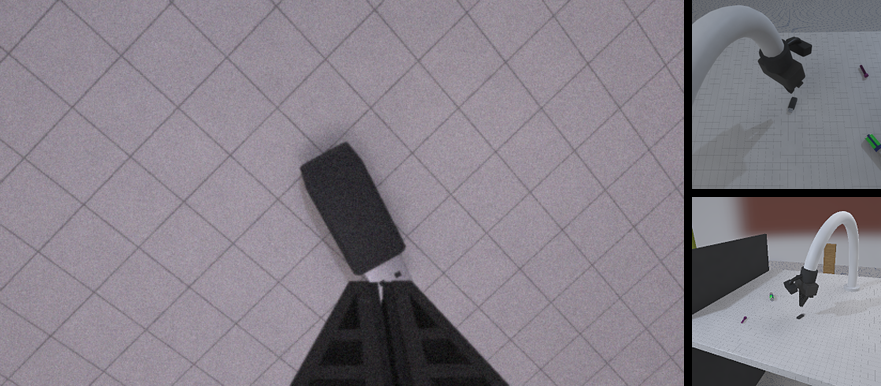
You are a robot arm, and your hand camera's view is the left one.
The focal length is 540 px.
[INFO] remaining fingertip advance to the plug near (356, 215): 1.9 inches.
